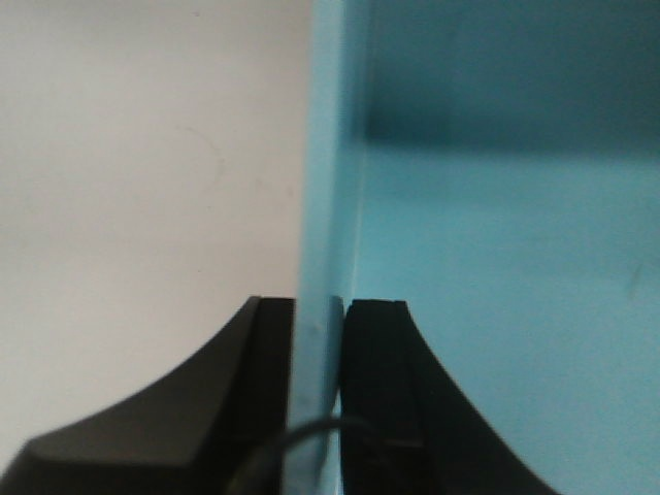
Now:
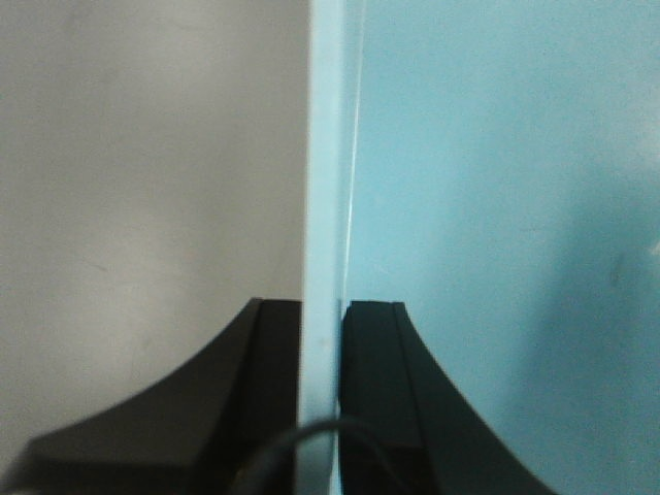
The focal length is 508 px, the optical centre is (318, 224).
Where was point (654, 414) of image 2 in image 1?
[656, 417]
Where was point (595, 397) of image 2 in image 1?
[597, 401]
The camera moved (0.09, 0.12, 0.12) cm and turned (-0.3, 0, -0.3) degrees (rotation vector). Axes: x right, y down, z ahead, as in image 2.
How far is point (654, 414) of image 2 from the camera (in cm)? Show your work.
Match in image 1: (656, 417)
Lens distortion: small
Corrected for the turn = (656, 417) rotated by (0.3, 0, 0.3) degrees = (654, 416)
Disparity in y = 416 − 414 = 2 px, too small to triangulate
Depth ≈ 19.3 cm
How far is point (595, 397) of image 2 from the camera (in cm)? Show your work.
Match in image 1: (597, 401)
Lens distortion: small
Corrected for the turn = (597, 401) rotated by (0.3, 0, 0.3) degrees = (596, 399)
Disparity in y = 399 − 397 = 2 px, too small to triangulate
Depth ≈ 20.1 cm
